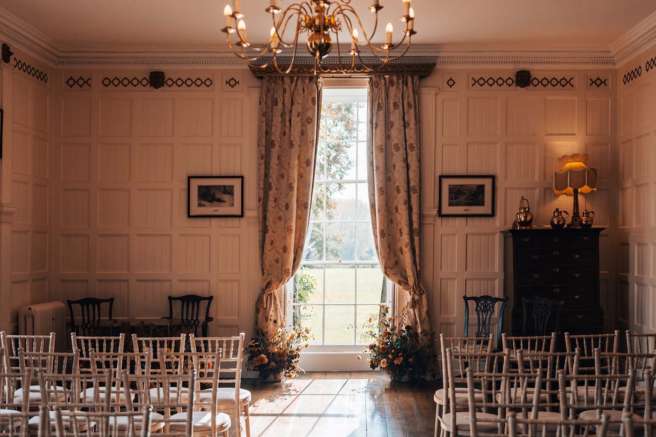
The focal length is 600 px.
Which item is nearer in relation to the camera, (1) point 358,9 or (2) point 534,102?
(1) point 358,9

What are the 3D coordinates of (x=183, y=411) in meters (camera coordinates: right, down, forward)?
(-0.96, 1.27, 4.03)

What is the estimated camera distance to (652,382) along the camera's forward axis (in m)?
2.79

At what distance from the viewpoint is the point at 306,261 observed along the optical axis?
7472 mm

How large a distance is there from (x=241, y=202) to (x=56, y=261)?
7.56 ft

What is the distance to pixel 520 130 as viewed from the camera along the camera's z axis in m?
7.14

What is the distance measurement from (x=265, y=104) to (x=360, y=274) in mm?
2383

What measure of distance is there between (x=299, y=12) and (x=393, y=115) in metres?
3.68

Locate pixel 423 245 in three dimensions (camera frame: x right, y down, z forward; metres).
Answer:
(1.14, 0.33, 7.14)

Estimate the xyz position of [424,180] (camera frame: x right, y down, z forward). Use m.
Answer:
(1.16, -0.46, 7.18)

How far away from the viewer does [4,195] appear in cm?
621

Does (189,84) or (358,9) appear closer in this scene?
(358,9)

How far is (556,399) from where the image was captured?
4.69m

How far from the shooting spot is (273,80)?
719cm

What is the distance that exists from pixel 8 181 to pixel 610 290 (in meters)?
6.77

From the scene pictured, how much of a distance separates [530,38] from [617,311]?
3.33 m

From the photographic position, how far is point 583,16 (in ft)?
19.9

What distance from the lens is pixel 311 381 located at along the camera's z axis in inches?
272

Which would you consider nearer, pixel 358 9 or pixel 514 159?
pixel 358 9

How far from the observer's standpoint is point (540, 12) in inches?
235

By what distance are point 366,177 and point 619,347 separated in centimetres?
352
